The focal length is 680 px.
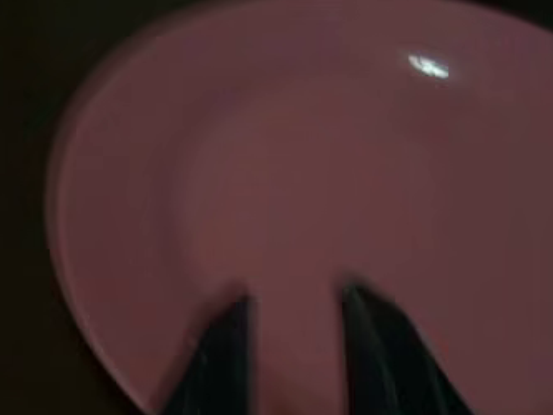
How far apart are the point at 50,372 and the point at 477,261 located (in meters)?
0.124

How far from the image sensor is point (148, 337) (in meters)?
0.163

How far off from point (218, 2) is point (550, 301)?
0.183 m

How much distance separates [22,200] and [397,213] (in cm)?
11.4

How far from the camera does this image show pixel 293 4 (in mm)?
254

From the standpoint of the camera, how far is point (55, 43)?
0.846 ft

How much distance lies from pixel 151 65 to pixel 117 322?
0.316 ft

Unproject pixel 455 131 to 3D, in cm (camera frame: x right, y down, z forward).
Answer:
(6.2, -2.7, 24.0)

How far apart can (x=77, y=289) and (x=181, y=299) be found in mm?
27

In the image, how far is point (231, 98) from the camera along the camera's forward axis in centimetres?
22.9

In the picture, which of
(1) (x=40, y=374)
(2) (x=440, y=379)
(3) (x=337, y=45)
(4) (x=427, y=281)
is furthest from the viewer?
(3) (x=337, y=45)

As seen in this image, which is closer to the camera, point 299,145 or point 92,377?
point 92,377

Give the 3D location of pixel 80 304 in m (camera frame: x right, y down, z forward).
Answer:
(-0.047, 0.023, 0.159)

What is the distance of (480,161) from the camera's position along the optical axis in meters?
0.231

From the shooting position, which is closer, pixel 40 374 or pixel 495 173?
pixel 40 374

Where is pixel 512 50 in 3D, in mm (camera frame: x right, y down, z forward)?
(87, -58, 254)

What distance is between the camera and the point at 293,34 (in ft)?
0.826

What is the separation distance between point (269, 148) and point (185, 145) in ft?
0.093

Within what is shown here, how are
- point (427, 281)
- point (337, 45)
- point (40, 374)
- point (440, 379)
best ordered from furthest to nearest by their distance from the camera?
point (337, 45) → point (427, 281) → point (40, 374) → point (440, 379)

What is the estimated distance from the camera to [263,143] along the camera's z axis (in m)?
0.221

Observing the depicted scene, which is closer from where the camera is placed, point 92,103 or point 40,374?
point 40,374

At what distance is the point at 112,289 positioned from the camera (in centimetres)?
16.6

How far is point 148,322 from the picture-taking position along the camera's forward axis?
165 mm
